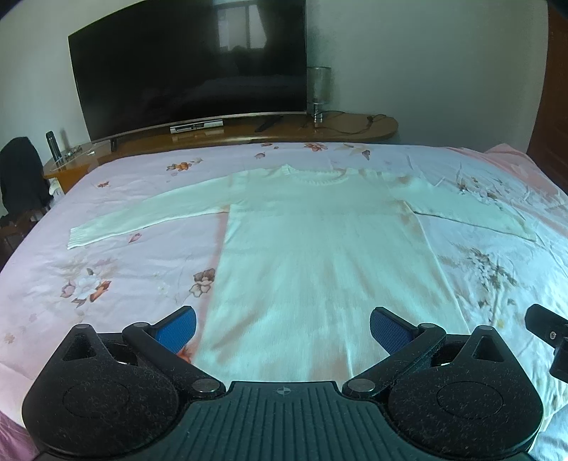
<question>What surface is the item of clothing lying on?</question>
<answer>It is lying on a pale sheet with a flower pattern.</answer>
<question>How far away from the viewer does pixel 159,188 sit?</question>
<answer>I'd estimate 60.2 cm.</answer>
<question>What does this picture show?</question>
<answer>A pale long-sleeved top is spread out on a floral sheet in front of a large dark television, with black gripper parts along the bottom of the view.</answer>
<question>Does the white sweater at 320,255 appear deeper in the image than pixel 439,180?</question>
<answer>No.</answer>
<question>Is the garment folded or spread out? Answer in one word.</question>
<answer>Spread</answer>
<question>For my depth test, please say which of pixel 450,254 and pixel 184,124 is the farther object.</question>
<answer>The farther one is pixel 184,124.</answer>
